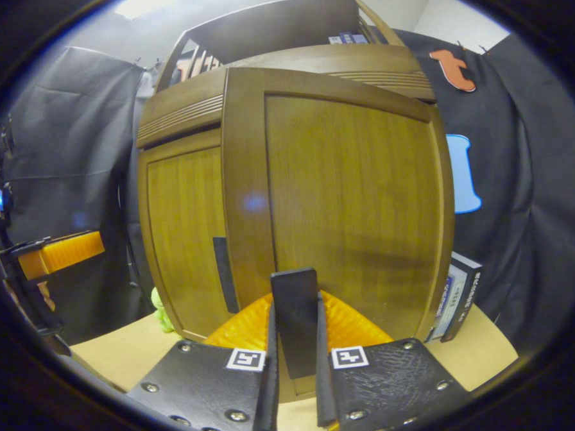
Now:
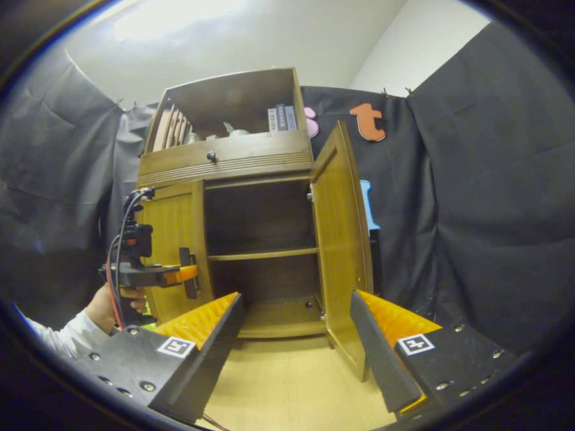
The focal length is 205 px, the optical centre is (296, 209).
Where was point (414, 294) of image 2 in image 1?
[493, 286]
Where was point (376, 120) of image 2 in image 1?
[461, 69]
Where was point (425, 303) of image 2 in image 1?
[499, 297]
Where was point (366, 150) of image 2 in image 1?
[457, 99]
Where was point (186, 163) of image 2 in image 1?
[203, 96]
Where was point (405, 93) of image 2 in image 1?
[481, 50]
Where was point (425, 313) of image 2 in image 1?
[495, 310]
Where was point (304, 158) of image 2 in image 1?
[418, 82]
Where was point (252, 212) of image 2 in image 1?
hidden
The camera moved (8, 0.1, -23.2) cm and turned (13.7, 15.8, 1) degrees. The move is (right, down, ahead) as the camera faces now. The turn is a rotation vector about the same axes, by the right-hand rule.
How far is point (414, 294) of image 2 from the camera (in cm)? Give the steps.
In image 1: (493, 286)
Lens distortion: too large to triangulate
Depth by eye ≈ 79.6 cm
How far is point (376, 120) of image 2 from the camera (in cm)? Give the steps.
In image 1: (461, 69)
Lens distortion: too large to triangulate
Depth by eye ≈ 97.4 cm
